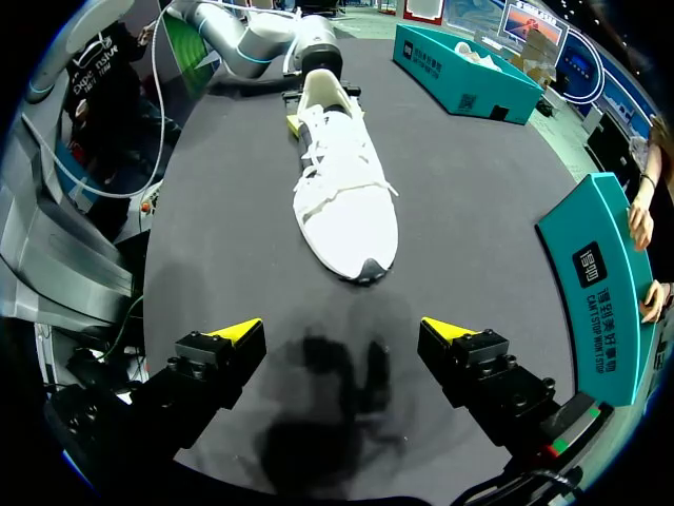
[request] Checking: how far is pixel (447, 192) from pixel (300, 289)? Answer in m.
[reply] 0.243 m.
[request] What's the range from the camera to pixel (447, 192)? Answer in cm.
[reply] 29.7 cm.
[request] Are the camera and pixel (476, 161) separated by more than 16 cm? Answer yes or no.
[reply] Yes.
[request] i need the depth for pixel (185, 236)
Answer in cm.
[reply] 27.0 cm.
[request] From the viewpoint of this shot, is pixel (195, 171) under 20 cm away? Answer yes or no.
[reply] No.
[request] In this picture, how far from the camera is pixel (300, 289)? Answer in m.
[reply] 0.240 m.
